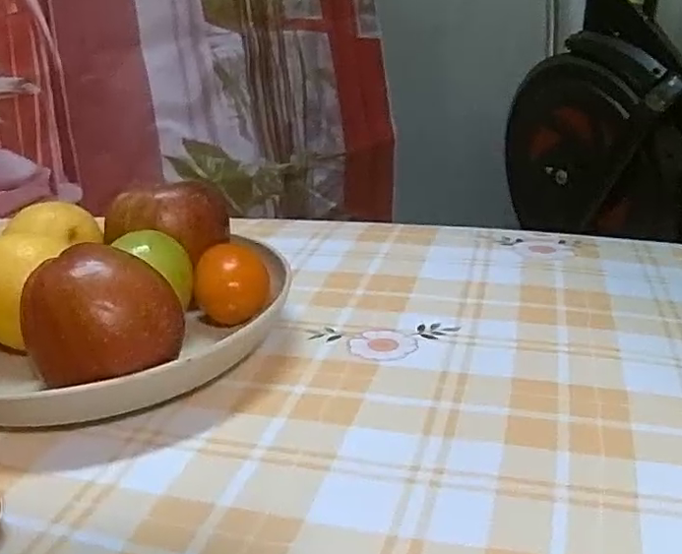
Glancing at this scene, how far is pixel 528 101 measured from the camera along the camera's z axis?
1.451 meters

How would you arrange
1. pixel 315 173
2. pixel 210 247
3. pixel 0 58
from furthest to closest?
pixel 315 173
pixel 0 58
pixel 210 247

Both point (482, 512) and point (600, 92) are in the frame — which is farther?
point (600, 92)

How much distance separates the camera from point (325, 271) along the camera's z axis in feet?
1.382

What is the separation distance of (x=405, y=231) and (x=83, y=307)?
0.906ft

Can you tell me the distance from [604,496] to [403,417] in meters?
0.083

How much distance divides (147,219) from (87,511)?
6.59 inches

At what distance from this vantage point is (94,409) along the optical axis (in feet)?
0.826

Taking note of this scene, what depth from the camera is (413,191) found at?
1.587 meters

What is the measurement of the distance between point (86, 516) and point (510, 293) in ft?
0.807

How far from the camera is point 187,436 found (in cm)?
26.3

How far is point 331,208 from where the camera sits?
3.590 ft

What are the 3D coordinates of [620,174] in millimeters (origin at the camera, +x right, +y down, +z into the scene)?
(515, -198, 1262)

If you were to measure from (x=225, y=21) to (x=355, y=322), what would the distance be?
684 millimetres

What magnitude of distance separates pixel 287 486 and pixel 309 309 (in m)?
0.146

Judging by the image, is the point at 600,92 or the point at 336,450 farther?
the point at 600,92

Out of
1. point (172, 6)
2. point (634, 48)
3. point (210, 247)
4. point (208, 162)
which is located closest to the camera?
point (210, 247)

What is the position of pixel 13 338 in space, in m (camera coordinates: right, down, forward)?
(-0.142, 0.025, 0.297)

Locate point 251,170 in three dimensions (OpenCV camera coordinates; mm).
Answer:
(-118, -145, 996)

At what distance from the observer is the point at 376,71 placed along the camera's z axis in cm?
108.9

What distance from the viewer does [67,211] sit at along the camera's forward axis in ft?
1.191

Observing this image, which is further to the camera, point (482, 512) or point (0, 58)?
point (0, 58)

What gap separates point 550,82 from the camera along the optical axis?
137.4 cm
